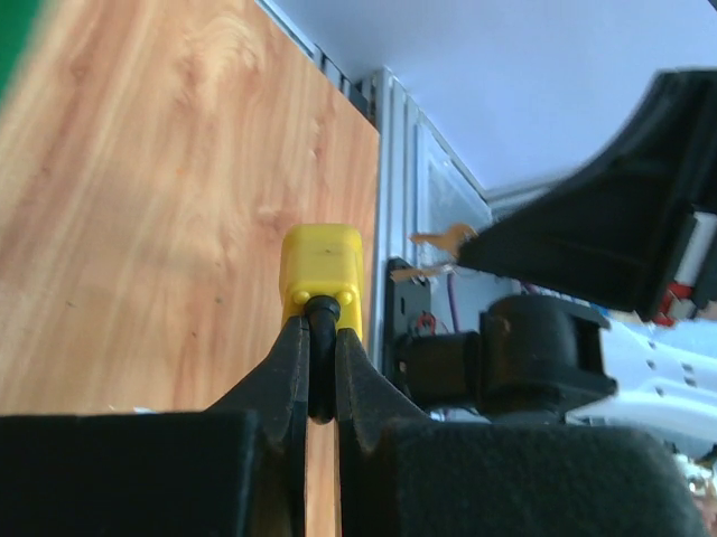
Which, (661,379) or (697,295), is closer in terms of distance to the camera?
(697,295)

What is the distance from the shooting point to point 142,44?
0.253 m

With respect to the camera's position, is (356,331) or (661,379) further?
(661,379)

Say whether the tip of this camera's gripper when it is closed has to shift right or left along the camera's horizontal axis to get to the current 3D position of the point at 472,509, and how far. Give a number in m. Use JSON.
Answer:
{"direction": "right", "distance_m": 0.018}

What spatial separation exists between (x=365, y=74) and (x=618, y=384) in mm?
377

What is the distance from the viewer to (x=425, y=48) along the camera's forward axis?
490mm

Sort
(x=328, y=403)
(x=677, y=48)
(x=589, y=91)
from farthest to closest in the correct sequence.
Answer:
(x=589, y=91), (x=677, y=48), (x=328, y=403)

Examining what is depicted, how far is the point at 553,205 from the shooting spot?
0.223m

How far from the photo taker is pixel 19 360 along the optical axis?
175 mm

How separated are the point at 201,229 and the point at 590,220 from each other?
19.4cm

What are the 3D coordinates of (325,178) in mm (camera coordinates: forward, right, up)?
(377, -26, 70)

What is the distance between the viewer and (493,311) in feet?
1.164

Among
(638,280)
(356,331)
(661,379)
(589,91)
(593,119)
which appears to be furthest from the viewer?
(593,119)

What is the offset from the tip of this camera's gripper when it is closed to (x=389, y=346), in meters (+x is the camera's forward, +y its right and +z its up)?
(0.250, 0.035, -0.044)

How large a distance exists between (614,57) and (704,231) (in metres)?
0.379

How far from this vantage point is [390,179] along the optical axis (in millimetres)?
477

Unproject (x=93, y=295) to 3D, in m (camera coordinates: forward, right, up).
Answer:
(0.205, -0.117, -0.012)

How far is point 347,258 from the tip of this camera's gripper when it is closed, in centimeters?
2.5

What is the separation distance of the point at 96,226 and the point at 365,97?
1.180 ft

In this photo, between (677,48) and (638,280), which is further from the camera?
(677,48)

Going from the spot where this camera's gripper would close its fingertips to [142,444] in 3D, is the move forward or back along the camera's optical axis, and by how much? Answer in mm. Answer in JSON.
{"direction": "back", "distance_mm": 117}

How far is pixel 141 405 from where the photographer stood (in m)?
0.214

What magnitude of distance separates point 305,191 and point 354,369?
26.5 cm

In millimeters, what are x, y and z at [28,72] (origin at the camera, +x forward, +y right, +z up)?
(198, -142, 85)

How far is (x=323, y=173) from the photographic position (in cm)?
37.6

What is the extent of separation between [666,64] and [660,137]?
0.386 metres

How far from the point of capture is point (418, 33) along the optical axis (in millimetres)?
473
